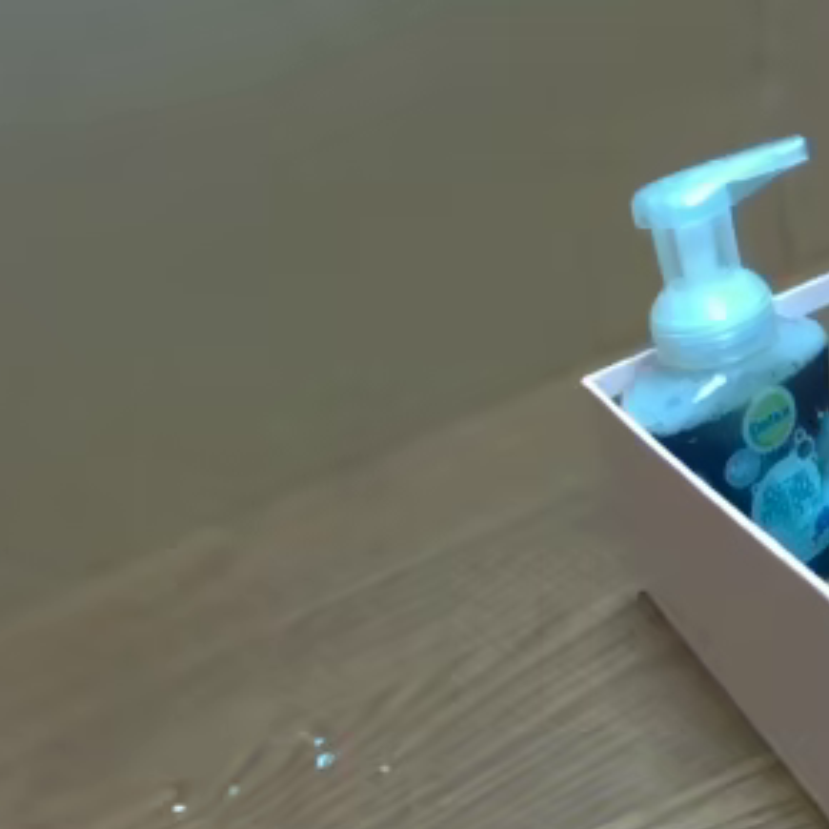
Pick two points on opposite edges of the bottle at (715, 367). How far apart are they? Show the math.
Actual size: about 6.6 cm
Opposite edges: (636, 377), (826, 355)
Size in pixels = sqrt((826 - 636)^2 + (377 - 355)^2) = 191 px
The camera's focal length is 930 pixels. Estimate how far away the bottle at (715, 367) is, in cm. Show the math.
Distance = focal length * actual size / size in pixels = 930 * 6.6 / 191 = 32.1 cm
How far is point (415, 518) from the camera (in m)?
0.527
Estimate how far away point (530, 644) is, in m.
0.398
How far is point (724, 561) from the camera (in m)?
0.272
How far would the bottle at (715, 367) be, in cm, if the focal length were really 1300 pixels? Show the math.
Distance = focal length * actual size / size in pixels = 1300 * 6.6 / 191 = 44.9 cm
